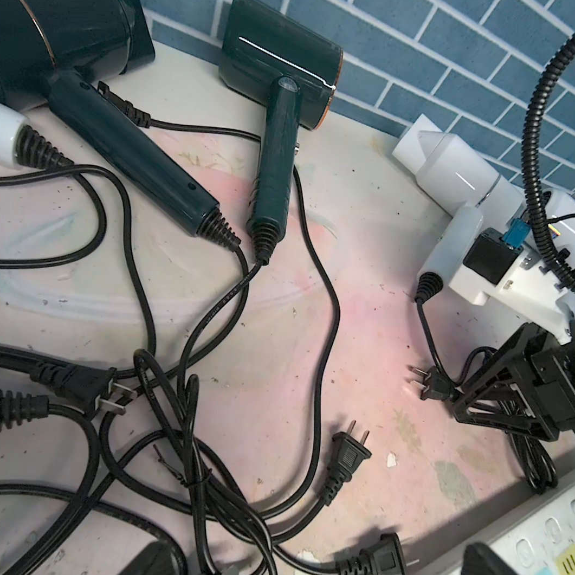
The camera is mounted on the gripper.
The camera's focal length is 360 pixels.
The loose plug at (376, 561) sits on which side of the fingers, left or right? right
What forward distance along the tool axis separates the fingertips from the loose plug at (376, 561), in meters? 0.09
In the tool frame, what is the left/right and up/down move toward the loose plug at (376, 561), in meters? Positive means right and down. [0.04, 0.14]
